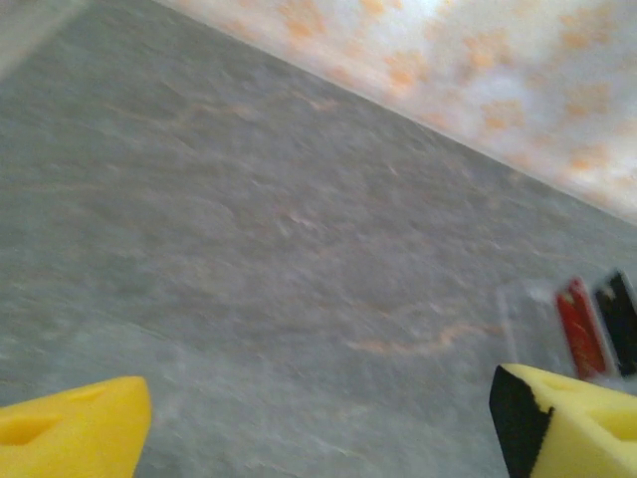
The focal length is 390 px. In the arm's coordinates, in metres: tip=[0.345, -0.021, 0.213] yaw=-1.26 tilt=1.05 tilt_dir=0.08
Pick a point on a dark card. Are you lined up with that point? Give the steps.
Dark card: at (619, 320)
Spot straight below the gripper: (208, 445)
Gap right in the picture ≈ 0.332 m
Gap up in the picture ≈ 0.099 m
Picture right, in the arm's axes = (cos(yaw), sin(yaw)) = (cos(-1.26), sin(-1.26)) = (0.306, -0.952)
Picture up, in the arm's axes = (-sin(yaw), cos(yaw)) = (0.952, 0.306)
Move = gap right × picture right + gap up × picture up = 0.332 × (0.306, -0.952) + 0.099 × (0.952, 0.306) = (0.196, -0.286) m
New position = tip + move = (0.345, -0.021) + (0.196, -0.286) = (0.541, -0.307) m
Length of the move = √(0.196² + (-0.286)²) = 0.347 m
Lined up (within 0.02 m)? 0.347 ≥ 0.02, so no
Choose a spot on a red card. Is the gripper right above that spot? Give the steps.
Red card: at (581, 327)
Spot straight below the gripper: (208, 445)
Gap right in the picture ≈ 0.318 m
Gap up in the picture ≈ 0.100 m
Picture right, in the arm's axes = (cos(yaw), sin(yaw)) = (cos(-1.26), sin(-1.26)) = (0.306, -0.952)
Picture up, in the arm's axes = (-sin(yaw), cos(yaw)) = (0.952, 0.306)
Move = gap right × picture right + gap up × picture up = 0.318 × (0.306, -0.952) + 0.100 × (0.952, 0.306) = (0.193, -0.272) m
New position = tip + move = (0.345, -0.021) + (0.193, -0.272) = (0.538, -0.293) m
Length of the move = √(0.193² + (-0.272)²) = 0.334 m
Lined up (within 0.02 m)? 0.334 ≥ 0.02, so no
